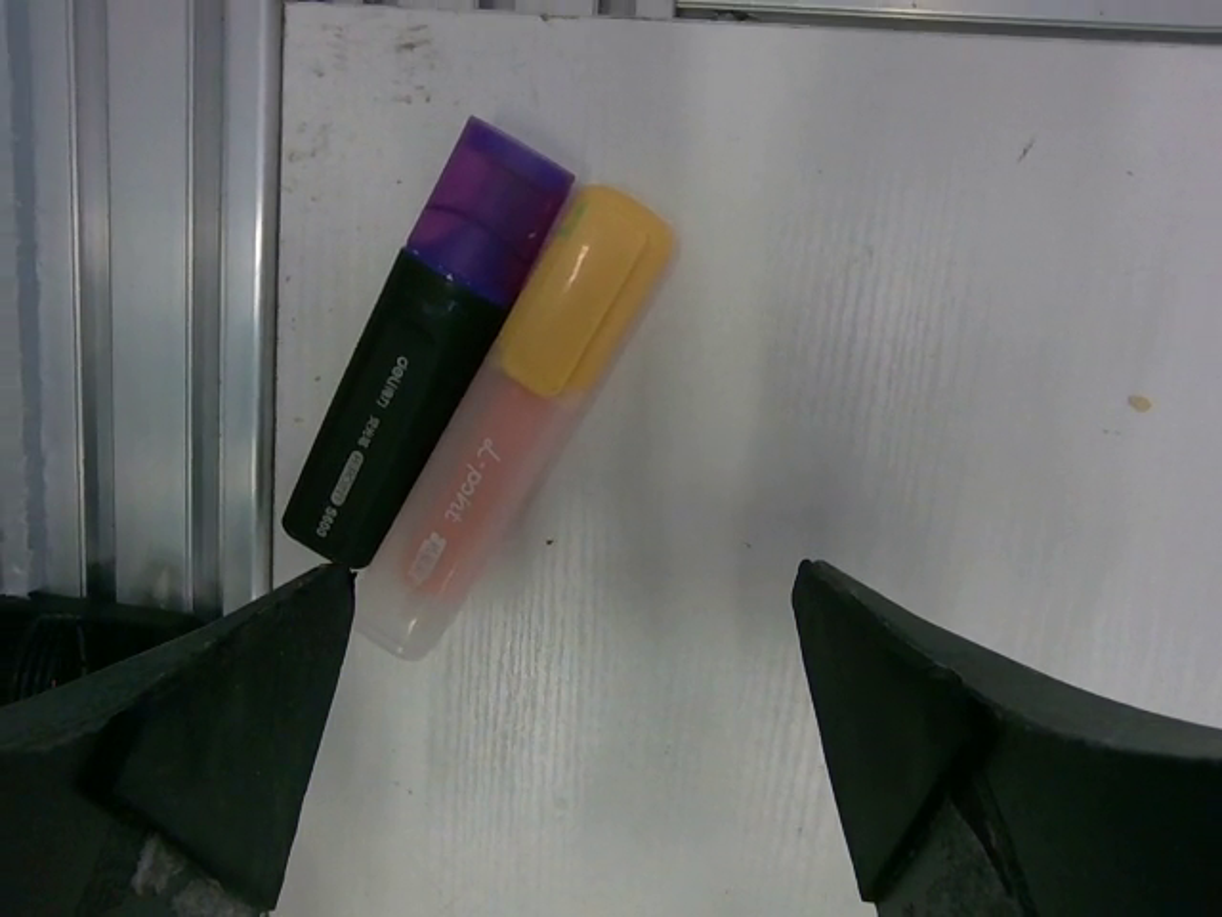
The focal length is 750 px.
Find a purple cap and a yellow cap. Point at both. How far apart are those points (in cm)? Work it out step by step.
Purple cap: pixel (499, 195), depth ≈ 15.6 cm
Yellow cap: pixel (596, 276), depth ≈ 15.5 cm
Gap across the image ≈ 2.7 cm
Depth gap = 15.6 - 15.5 = 0.1 cm
Distance = √(gap across the image² + depth gap²) = √(2.7² + 0.1²) = 2.7 cm
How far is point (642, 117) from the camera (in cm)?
16.4
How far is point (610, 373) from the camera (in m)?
0.173
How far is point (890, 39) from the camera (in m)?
0.157
